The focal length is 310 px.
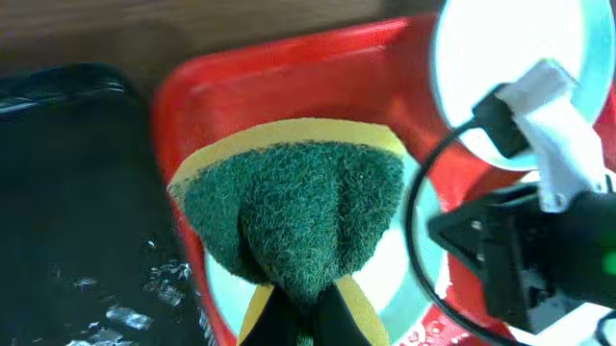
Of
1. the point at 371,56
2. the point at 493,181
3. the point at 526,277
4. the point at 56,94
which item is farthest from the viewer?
the point at 493,181

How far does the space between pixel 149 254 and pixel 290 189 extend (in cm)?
19.4

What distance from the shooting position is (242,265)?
7.9cm

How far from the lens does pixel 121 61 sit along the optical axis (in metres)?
0.221

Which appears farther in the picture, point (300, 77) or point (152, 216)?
point (300, 77)

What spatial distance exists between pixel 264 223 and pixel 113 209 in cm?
19.3

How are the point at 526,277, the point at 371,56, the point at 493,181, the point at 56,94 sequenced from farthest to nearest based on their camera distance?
1. the point at 493,181
2. the point at 371,56
3. the point at 56,94
4. the point at 526,277

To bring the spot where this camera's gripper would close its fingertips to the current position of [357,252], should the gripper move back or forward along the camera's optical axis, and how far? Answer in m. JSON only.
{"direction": "back", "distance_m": 0.020}

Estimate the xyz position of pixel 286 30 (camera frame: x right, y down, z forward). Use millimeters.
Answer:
(-18, -113, 246)

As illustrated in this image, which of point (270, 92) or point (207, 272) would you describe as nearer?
point (207, 272)

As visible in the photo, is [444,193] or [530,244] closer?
[530,244]

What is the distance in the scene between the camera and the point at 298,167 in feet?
0.250

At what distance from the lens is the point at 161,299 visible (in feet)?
0.744

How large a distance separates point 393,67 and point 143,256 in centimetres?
24.6

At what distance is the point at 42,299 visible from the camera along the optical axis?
0.210 meters

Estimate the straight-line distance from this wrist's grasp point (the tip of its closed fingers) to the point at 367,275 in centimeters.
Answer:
17.8

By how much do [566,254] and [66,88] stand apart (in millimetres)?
311

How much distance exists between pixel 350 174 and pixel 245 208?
2.7 cm

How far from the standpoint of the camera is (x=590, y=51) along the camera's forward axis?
31.3 centimetres

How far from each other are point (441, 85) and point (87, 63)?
0.854ft

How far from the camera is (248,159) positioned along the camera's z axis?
0.077 metres

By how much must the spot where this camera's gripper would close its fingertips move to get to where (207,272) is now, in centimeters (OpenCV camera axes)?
(-7.1, 3.6, 12.5)

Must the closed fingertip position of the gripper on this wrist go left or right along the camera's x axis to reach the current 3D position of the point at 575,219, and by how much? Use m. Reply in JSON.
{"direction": "right", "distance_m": 0.137}

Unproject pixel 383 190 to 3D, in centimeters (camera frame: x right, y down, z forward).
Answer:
(1.8, 0.4, 7.6)

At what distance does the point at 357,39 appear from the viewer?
253mm

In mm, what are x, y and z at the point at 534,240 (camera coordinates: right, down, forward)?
(120, 36, 164)

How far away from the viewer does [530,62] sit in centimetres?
29.5
